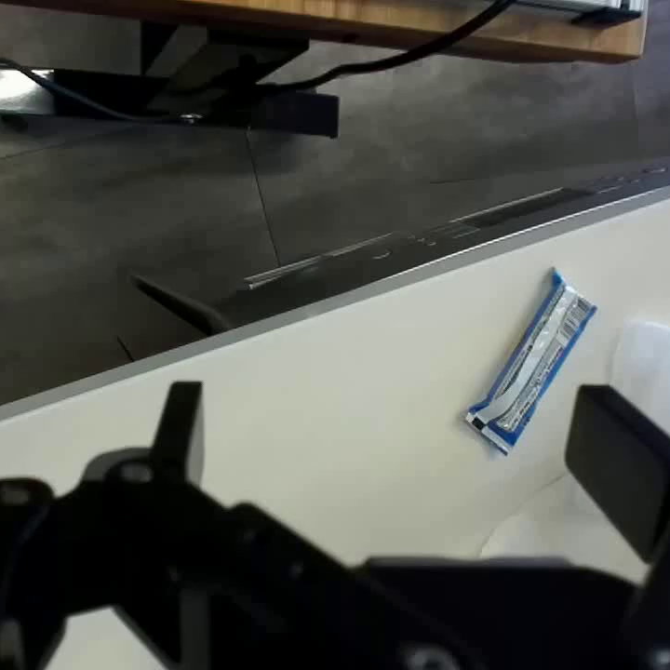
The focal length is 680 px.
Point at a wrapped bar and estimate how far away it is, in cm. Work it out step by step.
Pixel: (530, 364)
Opposite edges: (485, 439), (574, 289)
Span in pixels = √((574 − 485)² + (439 − 289)²) = 174 px
True span ≈ 12.9 cm
Distance from the camera = focal length × true span / span in pixels = 680 × 12.9 / 174 = 50.4 cm
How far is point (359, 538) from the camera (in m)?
0.50
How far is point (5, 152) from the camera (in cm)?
120.7
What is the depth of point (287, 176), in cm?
136.7
